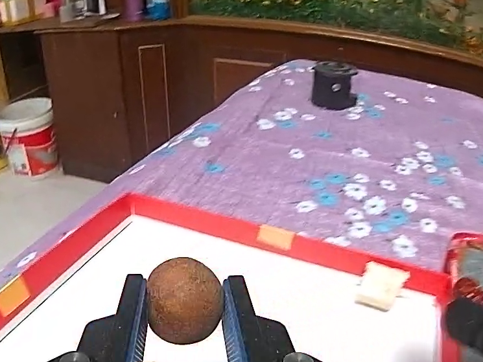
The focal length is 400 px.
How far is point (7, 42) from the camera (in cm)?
184.7
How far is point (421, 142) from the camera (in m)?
0.457
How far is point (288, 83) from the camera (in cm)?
63.8
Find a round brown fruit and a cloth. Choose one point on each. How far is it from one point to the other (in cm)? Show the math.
Round brown fruit: at (185, 295), depth ≈ 10.7 cm
Cloth: at (390, 175), depth ≈ 38.9 cm
Gap across the image ≈ 22.8 cm
Depth gap = 38.9 − 10.7 = 28.2 cm
Total distance = √(gap across the image² + depth gap²) = √(22.8² + 28.2²) = 36.3 cm
